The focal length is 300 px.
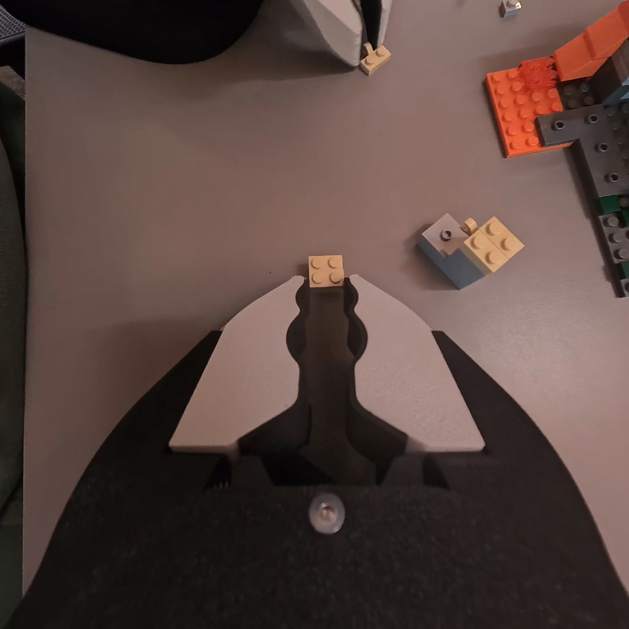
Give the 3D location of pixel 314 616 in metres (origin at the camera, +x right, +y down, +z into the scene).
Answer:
(0.000, 0.039, 0.042)

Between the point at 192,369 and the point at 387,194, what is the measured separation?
0.128 m

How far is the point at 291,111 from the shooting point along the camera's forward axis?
0.549 feet

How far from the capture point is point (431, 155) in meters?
0.155

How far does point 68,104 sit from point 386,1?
19.3 cm

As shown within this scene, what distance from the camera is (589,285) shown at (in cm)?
13.9

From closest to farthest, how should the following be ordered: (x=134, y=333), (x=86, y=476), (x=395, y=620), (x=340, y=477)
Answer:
(x=395, y=620)
(x=86, y=476)
(x=340, y=477)
(x=134, y=333)

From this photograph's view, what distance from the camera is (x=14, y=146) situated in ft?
0.620

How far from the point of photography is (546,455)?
6.1 centimetres

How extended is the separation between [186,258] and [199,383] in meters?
0.106

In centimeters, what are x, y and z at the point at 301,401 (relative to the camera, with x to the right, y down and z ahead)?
(-0.3, 2.0, 7.5)

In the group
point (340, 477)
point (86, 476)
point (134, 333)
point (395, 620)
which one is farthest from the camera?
point (134, 333)

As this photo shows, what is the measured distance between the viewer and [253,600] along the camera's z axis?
1.70 inches

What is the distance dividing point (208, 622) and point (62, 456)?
0.166 meters

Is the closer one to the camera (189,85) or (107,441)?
(107,441)

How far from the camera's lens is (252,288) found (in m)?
0.159

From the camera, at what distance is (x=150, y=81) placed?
180 millimetres

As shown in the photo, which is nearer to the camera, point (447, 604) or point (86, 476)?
point (447, 604)

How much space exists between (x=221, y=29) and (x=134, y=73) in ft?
0.198

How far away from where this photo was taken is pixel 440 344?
8.9cm

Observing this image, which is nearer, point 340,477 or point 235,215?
point 340,477

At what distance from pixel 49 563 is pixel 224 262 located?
130 mm

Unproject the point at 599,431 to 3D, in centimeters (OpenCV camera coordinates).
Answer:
(12.7, 5.1, 13.2)
